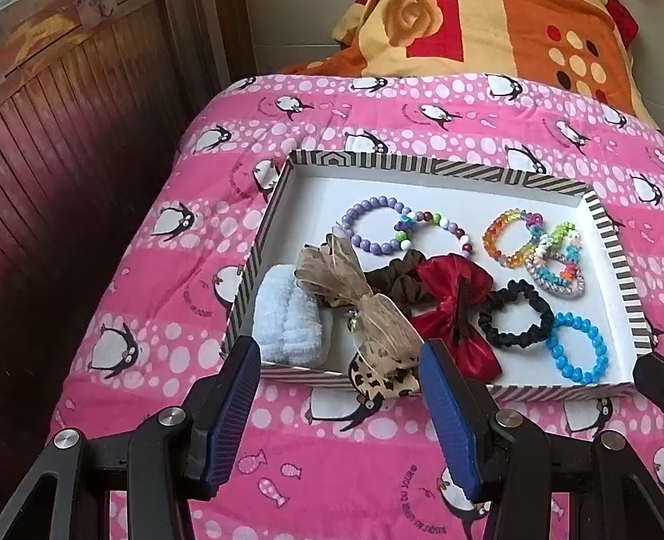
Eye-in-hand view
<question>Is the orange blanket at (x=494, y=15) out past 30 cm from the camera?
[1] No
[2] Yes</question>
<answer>2</answer>
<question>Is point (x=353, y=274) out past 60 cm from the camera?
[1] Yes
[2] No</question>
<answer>2</answer>
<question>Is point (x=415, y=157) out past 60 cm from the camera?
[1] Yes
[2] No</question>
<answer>2</answer>
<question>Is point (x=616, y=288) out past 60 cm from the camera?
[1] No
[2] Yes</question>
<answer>1</answer>
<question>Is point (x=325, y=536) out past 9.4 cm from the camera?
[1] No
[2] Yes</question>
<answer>2</answer>
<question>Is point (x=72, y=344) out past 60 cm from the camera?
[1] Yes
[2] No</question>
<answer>2</answer>
